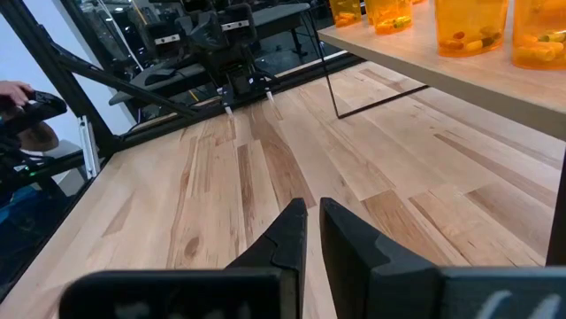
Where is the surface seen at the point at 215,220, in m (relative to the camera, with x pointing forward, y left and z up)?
(0.359, 0.091, -0.077)

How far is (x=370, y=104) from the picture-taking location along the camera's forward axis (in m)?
0.504

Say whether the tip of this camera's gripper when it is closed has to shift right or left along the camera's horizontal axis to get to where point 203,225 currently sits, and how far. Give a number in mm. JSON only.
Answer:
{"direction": "left", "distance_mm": 115}

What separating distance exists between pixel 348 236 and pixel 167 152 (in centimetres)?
58.9

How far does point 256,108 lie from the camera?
66.2cm

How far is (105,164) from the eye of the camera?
0.646 m

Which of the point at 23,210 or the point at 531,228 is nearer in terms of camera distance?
the point at 531,228

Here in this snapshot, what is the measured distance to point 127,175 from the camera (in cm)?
55.6

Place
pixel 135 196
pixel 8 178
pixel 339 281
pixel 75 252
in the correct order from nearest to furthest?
pixel 339 281 → pixel 75 252 → pixel 135 196 → pixel 8 178

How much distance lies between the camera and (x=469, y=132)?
0.358 meters

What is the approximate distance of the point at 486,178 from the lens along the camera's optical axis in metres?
0.287

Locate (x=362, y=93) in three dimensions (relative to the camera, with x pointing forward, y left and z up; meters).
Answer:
(0.556, -0.144, 0.127)

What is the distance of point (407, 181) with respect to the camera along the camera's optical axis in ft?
1.041

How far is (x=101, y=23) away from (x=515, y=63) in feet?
13.181

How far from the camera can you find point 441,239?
0.806ft

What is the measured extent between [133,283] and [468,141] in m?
0.390

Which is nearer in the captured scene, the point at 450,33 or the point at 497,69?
the point at 497,69

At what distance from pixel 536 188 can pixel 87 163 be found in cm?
74.9

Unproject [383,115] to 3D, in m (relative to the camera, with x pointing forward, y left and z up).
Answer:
(0.457, -0.152, 0.069)

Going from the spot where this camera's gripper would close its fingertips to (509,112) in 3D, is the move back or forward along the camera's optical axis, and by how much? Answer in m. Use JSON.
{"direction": "forward", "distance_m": 0.024}

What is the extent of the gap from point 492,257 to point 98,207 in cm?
54.2

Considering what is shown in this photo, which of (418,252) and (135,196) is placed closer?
(418,252)

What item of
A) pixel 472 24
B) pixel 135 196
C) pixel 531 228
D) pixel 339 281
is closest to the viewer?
pixel 339 281

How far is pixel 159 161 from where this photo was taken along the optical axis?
56.8 cm

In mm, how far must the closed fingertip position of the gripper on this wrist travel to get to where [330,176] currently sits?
259

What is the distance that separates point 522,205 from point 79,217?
598 millimetres

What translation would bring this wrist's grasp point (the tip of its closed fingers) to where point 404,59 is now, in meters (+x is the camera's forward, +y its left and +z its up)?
(0.103, -0.076, 0.092)
